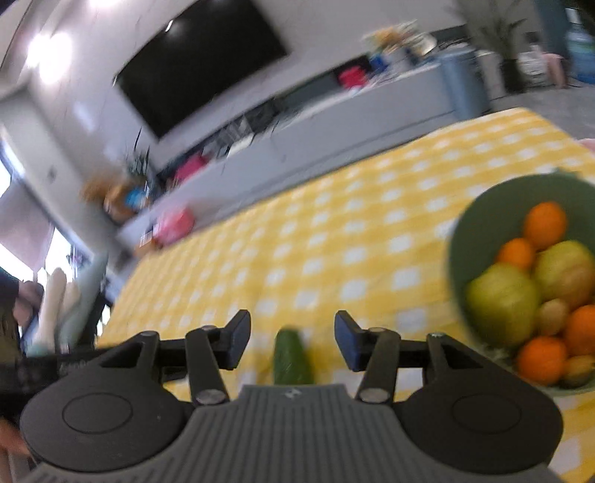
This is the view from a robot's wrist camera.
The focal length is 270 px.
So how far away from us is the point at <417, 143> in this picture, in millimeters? 466
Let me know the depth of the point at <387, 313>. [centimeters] 26.5
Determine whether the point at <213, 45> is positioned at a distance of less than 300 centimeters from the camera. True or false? True.
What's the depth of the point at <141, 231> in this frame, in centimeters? 230.5
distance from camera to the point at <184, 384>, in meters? 0.333
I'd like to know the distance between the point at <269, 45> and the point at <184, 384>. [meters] 1.732
